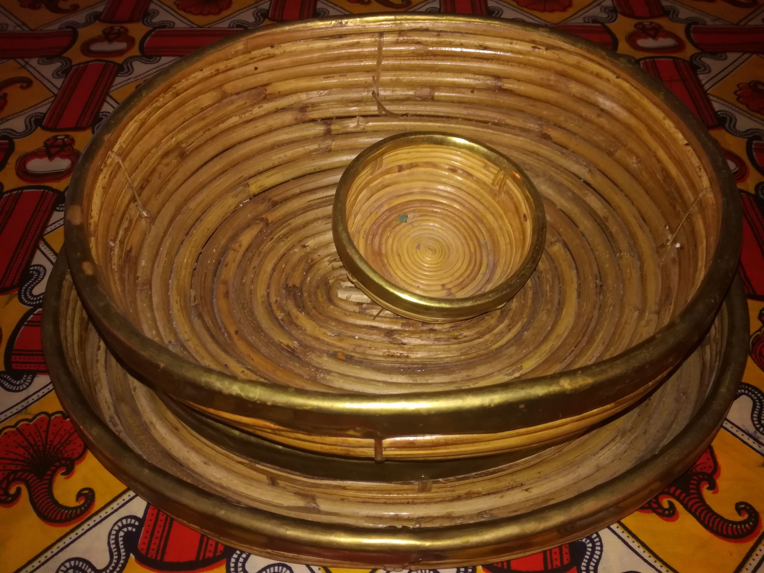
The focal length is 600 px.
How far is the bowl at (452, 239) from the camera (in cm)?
43.9
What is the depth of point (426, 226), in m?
0.41
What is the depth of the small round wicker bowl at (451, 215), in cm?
43.9
